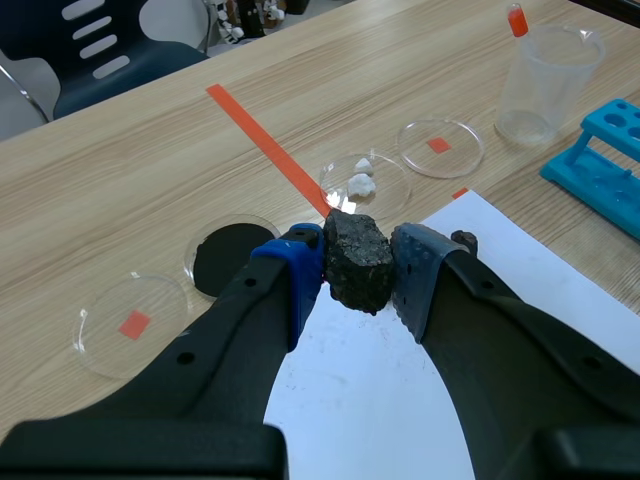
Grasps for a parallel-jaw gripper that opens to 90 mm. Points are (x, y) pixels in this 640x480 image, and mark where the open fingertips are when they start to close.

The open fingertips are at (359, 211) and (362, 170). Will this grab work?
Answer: No

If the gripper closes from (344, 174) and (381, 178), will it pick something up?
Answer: No

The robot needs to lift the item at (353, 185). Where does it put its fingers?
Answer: [[325, 184], [398, 193]]

